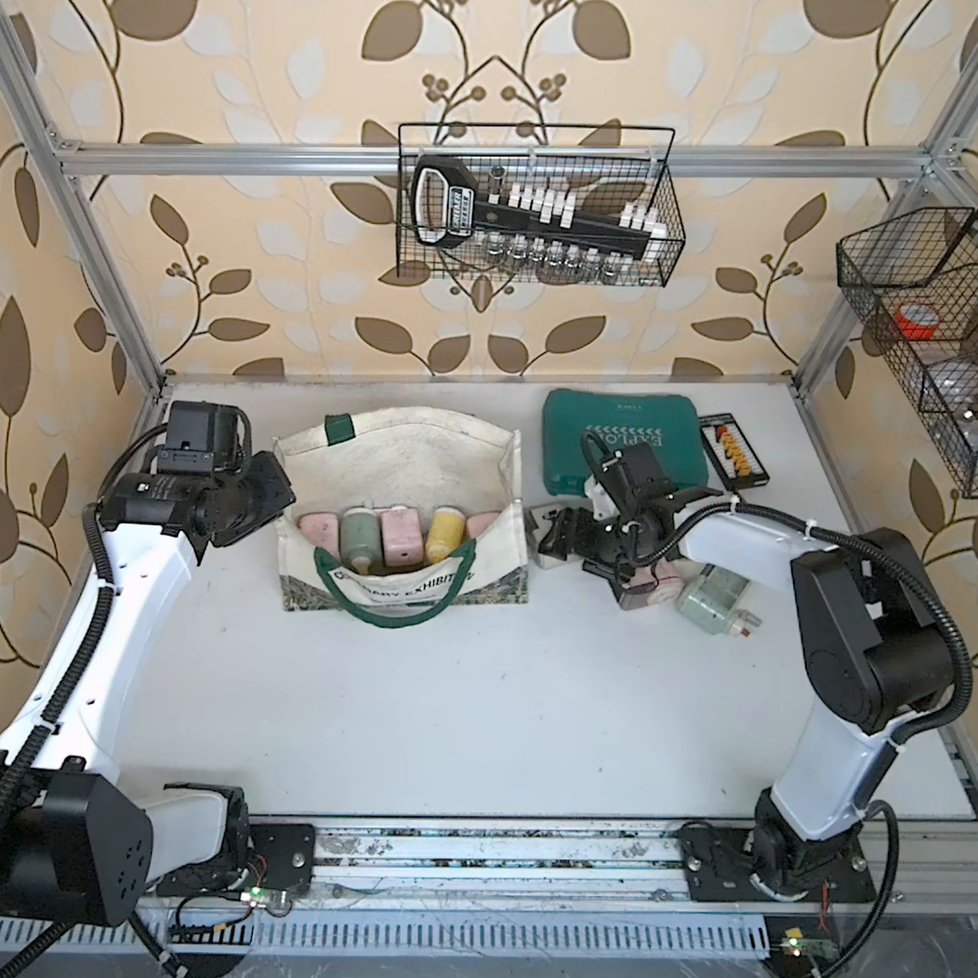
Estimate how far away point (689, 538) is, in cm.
68.2
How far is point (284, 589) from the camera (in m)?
0.92
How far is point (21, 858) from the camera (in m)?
0.42
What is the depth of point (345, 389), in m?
1.21
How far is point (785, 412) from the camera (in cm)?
117.3
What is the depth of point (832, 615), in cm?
49.9
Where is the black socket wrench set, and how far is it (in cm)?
(507, 225), 86.5 cm
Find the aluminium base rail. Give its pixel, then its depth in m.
(392, 863), 0.763 m
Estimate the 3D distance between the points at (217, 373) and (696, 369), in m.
0.87
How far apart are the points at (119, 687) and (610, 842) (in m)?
0.59
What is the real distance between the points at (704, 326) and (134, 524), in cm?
97.8
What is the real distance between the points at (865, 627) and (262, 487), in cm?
54.5
